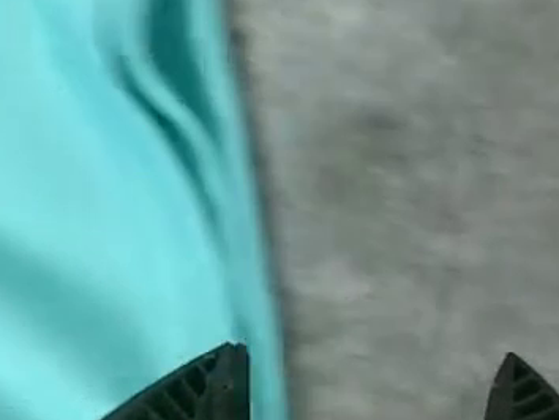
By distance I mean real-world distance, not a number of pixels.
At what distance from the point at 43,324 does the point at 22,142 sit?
4.0 centimetres

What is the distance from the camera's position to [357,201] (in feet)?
0.517

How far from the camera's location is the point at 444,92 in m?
0.155

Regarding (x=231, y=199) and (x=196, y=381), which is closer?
(x=196, y=381)

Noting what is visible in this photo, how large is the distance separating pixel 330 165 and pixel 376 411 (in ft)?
0.195

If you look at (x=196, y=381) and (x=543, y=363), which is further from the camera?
(x=543, y=363)

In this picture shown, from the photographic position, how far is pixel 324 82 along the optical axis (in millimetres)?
154

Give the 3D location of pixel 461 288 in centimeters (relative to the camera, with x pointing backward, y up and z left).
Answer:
(-16.2, -1.8, -4.2)

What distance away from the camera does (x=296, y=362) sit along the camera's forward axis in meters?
0.163

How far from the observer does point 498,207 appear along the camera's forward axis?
0.159 meters

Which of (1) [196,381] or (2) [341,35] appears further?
(2) [341,35]

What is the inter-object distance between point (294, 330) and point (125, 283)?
0.039 m

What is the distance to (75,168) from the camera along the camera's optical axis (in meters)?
0.155

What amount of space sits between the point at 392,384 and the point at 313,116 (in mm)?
65

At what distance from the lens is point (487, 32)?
0.504ft

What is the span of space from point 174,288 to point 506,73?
87 millimetres

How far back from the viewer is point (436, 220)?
15.9 centimetres

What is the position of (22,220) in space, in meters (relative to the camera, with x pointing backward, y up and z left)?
(-0.156, -0.002, 0.055)

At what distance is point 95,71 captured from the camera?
0.150 m

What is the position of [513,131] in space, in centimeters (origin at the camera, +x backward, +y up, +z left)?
(-15.7, 1.7, -5.2)

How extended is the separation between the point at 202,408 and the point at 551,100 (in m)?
0.101
